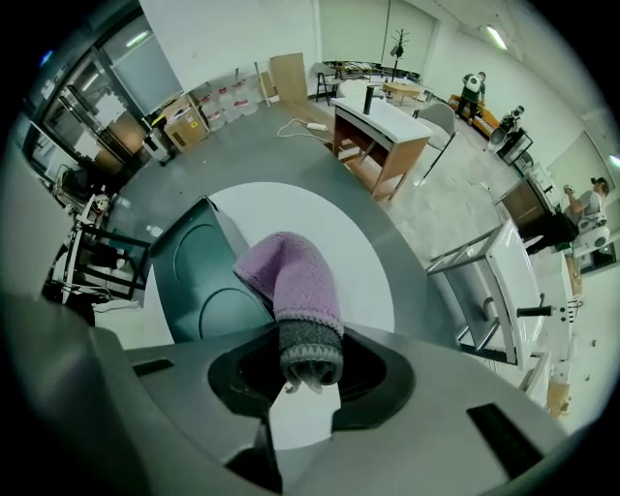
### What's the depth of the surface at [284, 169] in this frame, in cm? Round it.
115 cm

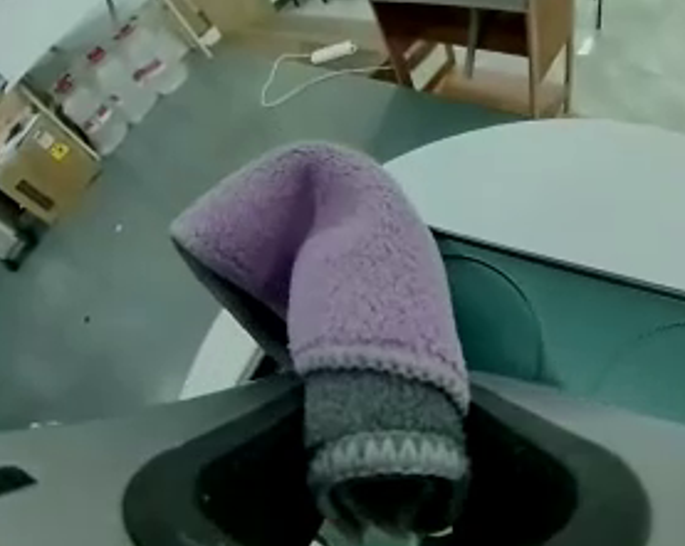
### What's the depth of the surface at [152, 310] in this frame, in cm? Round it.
136 cm

